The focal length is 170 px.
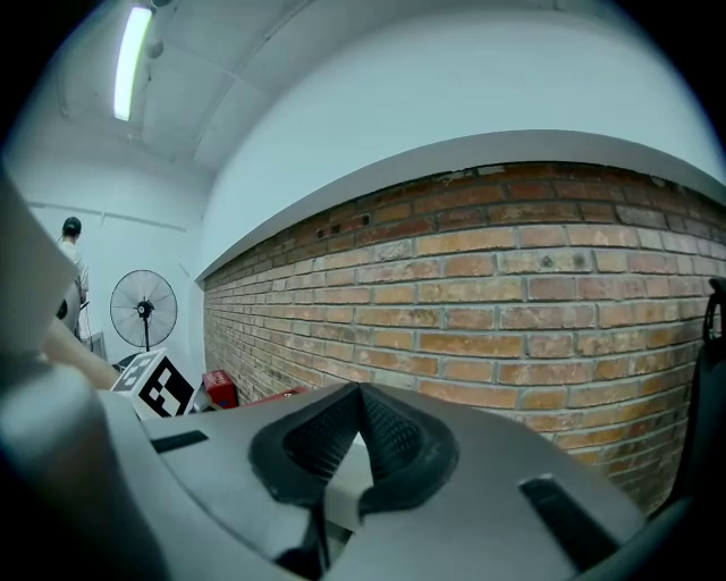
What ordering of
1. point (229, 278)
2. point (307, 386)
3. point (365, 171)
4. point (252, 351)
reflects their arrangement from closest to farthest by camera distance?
1. point (365, 171)
2. point (307, 386)
3. point (252, 351)
4. point (229, 278)

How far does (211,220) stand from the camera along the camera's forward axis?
1265 mm

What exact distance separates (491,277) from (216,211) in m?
1.977

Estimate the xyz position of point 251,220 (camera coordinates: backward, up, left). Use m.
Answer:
(-0.638, 0.322, 0.490)

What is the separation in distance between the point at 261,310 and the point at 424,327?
30.27 inches

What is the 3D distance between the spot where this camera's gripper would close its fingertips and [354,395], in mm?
13

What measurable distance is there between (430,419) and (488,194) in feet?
1.515

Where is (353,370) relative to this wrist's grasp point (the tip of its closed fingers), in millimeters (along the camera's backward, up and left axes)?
(-368, -170, 22)

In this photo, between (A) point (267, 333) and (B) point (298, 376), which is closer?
(B) point (298, 376)

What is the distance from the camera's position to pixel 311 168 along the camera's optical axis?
1.435 feet

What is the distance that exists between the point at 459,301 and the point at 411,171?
1.040ft

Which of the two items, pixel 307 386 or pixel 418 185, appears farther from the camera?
pixel 307 386

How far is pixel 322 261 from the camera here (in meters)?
0.573

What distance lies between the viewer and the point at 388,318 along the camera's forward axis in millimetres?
432

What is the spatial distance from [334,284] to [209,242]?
58.69 inches

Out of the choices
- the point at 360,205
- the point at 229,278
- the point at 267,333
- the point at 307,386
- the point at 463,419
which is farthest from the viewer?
the point at 229,278

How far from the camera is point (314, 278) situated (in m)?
0.587

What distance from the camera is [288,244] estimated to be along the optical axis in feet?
2.275

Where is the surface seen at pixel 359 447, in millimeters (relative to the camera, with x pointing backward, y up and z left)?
(-292, -327, 9)

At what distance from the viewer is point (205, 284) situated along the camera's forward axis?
1716 mm

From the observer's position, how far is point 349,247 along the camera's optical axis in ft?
1.685

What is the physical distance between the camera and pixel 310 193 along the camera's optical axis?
0.425m

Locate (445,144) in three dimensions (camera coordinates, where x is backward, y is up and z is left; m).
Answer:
(-0.250, 0.290, -0.159)

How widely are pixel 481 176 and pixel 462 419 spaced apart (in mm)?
494

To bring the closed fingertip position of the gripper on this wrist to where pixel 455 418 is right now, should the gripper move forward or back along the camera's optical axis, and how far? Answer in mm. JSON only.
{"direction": "back", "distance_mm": 44}

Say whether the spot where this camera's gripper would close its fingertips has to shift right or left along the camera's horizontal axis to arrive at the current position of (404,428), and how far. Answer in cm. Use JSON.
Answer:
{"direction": "right", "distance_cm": 2.6}

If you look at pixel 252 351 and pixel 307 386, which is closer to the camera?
pixel 307 386
